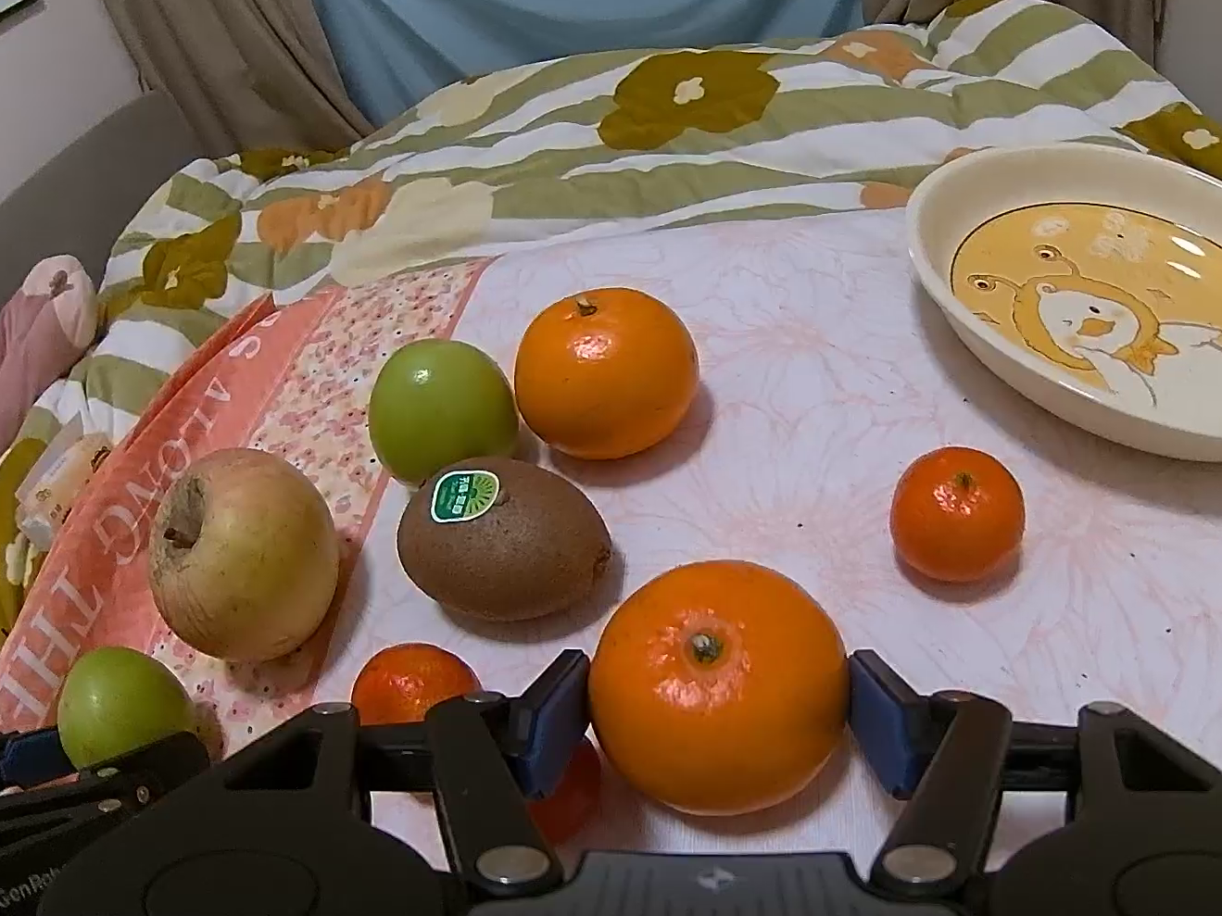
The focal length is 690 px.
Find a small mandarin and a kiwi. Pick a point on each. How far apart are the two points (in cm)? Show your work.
Small mandarin: pixel (959, 515), depth ~ 16.6 cm
Kiwi: pixel (505, 543), depth ~ 17.8 cm
Difference across the image ~ 11.7 cm
Depth difference = 17.8 - 16.6 = 1.2 cm
Total distance = sqrt(difference across the image**2 + depth difference**2) = sqrt(11.7**2 + 1.2**2) = 11.8 cm
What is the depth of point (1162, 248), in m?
0.25
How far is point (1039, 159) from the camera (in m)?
0.27
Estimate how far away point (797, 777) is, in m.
0.12
